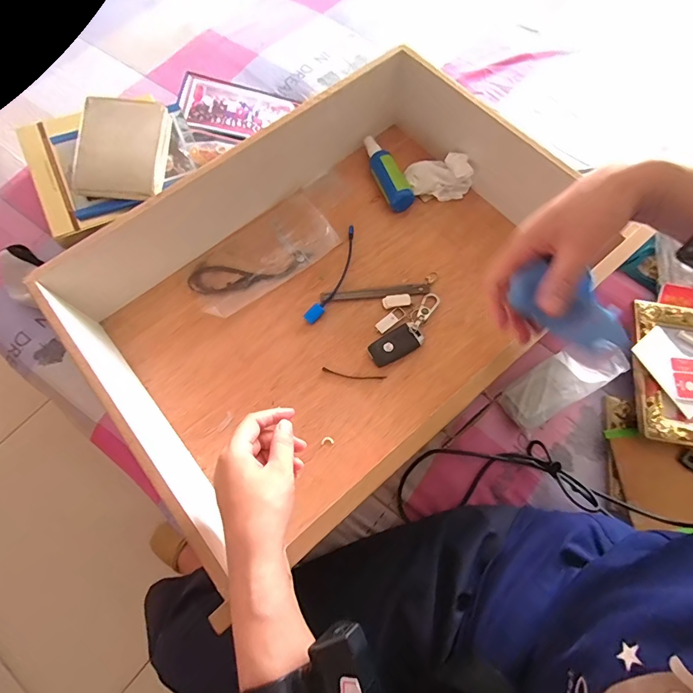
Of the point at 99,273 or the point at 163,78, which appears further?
the point at 163,78

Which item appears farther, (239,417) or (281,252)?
(281,252)

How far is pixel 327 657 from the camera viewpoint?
250 millimetres

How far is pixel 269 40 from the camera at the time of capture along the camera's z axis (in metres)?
0.732

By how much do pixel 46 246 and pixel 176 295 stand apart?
0.199 meters

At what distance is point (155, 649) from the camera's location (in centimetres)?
43.4

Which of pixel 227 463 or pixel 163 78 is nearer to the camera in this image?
pixel 227 463

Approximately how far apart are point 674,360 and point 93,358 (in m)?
0.686

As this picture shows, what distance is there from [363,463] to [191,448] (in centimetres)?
20.8

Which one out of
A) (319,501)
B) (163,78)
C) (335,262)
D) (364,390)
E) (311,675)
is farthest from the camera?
(163,78)

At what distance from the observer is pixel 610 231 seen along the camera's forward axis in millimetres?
294

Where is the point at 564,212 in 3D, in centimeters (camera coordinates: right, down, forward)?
(16.3, -10.0, 30.2)

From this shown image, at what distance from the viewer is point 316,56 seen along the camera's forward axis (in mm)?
717

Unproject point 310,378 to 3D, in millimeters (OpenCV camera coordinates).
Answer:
(-46, 42, 525)

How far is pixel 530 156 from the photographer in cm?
50.6

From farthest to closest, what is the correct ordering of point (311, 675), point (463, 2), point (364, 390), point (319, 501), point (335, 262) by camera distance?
point (463, 2), point (335, 262), point (364, 390), point (319, 501), point (311, 675)

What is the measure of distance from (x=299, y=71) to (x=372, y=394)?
1.891 ft

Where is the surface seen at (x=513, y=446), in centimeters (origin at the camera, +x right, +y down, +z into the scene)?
(21.4, 12.9, 52.0)

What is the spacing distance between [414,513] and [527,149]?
47.2cm

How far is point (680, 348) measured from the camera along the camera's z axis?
0.523m

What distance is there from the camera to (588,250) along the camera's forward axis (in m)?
0.293

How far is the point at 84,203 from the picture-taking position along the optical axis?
0.532 m

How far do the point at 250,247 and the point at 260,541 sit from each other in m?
0.415
